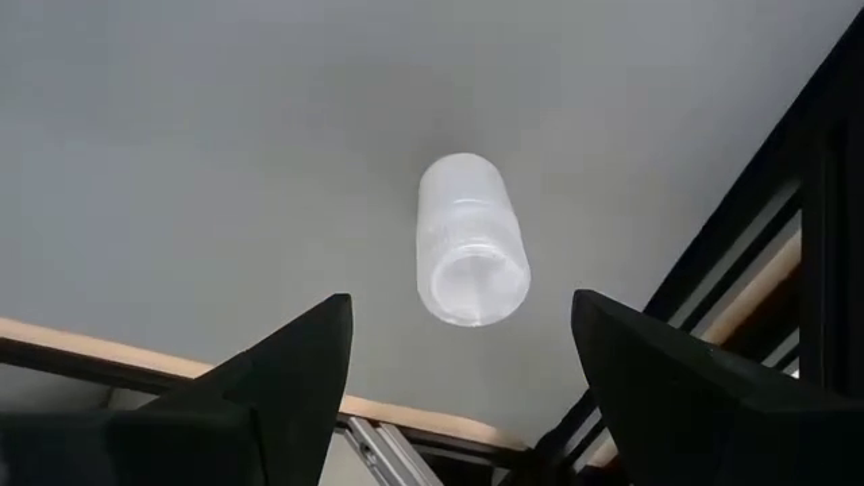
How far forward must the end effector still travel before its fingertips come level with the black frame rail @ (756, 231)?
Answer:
0.063m
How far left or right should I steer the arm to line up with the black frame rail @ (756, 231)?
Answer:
right: 0.115m
